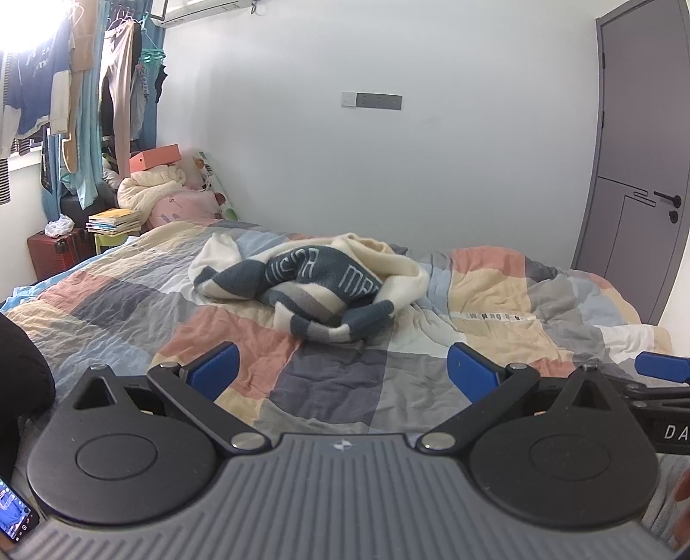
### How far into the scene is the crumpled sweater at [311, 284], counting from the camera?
59.0 centimeters

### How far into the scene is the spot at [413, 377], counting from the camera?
49.6 centimeters

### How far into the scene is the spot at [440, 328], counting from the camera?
62.7 centimeters

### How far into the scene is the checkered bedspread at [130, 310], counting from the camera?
59.2 centimeters

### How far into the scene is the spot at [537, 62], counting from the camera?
136.7 centimeters

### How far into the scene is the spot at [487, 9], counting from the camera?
130.9 centimeters

